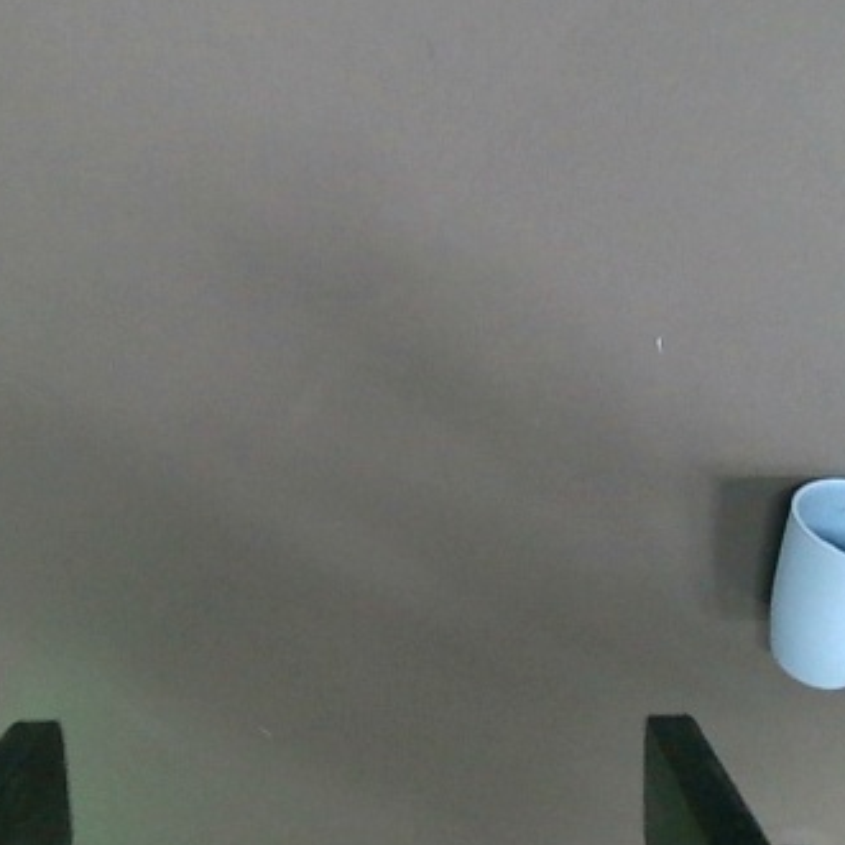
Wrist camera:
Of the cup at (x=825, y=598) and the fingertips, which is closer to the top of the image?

The cup at (x=825, y=598)

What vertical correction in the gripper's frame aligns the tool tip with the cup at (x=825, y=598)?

7.4 centimetres down

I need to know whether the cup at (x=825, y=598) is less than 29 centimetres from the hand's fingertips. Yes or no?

No

